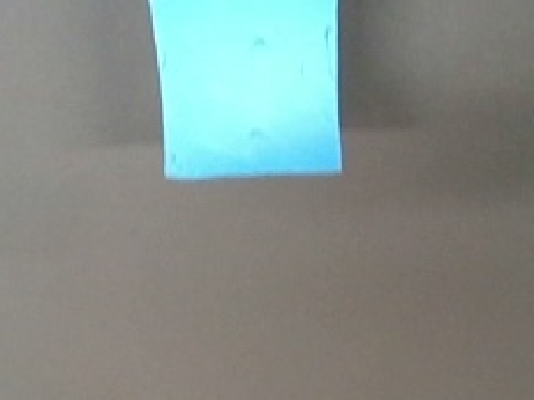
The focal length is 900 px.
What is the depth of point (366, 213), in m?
0.358
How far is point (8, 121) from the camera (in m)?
0.350
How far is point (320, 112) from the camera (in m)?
0.282
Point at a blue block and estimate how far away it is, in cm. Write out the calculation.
Pixel: (243, 26)
Endpoints: (161, 71), (336, 63)
Apparent size = √((336 − 161)² + (71 − 63)²) = 175 px
True size ≈ 5.4 cm
Depth = focal length × true size ÷ apparent size = 900 × 5.4 ÷ 175 = 27.8 cm
